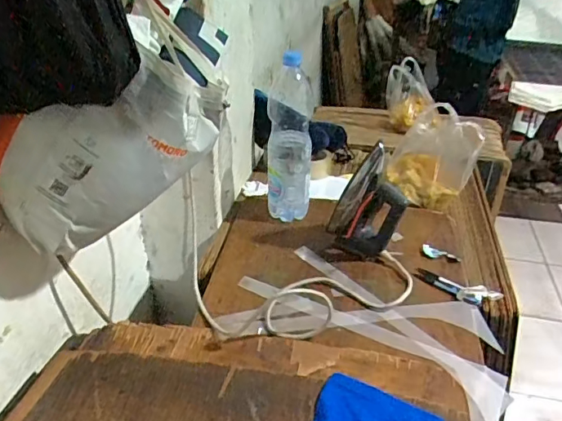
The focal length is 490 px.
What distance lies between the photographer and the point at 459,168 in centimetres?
118.0

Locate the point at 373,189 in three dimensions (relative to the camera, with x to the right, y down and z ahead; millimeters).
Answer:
(171, -38, 897)

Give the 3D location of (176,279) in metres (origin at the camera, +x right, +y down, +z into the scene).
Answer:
(-0.244, 0.160, 1.134)

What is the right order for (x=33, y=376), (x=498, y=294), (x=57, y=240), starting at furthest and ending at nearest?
(x=498, y=294)
(x=33, y=376)
(x=57, y=240)

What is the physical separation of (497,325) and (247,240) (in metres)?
0.485

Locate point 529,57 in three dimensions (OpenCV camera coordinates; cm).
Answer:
(108.8, -67.0, 213.3)

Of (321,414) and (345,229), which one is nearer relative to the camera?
(321,414)

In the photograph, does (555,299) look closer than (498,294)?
No

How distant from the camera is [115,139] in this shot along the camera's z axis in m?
0.545

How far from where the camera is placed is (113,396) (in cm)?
67.4

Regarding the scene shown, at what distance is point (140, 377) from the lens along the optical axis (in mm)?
699

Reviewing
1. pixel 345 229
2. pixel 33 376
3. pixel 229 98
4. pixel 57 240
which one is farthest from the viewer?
pixel 229 98

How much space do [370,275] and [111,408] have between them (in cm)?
48.2

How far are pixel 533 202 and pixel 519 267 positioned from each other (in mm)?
448

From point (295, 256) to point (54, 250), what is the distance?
1.472 ft

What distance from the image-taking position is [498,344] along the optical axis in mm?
773

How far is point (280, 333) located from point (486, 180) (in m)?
0.889

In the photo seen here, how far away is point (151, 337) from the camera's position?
770 millimetres

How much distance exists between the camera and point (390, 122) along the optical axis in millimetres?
1554

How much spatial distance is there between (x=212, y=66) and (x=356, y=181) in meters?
0.397

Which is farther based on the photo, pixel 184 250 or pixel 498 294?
pixel 184 250

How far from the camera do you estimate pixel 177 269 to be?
1.125 meters

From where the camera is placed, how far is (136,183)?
0.593m
